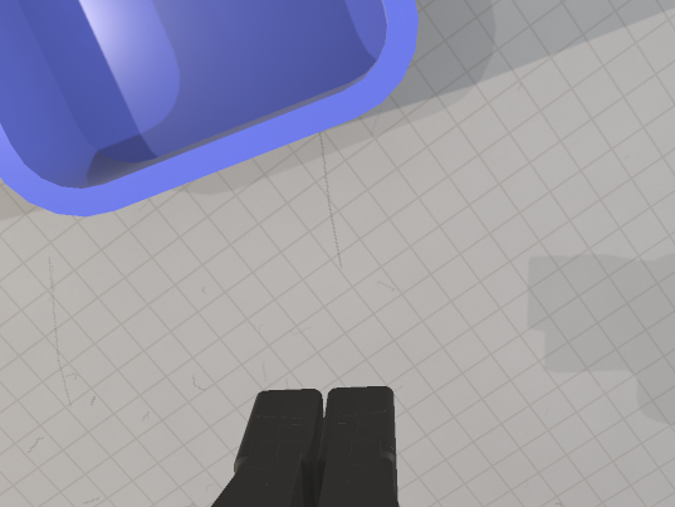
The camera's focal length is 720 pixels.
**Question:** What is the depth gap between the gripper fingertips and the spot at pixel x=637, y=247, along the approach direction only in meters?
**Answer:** 0.100 meters

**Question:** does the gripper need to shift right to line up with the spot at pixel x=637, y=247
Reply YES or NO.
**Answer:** YES

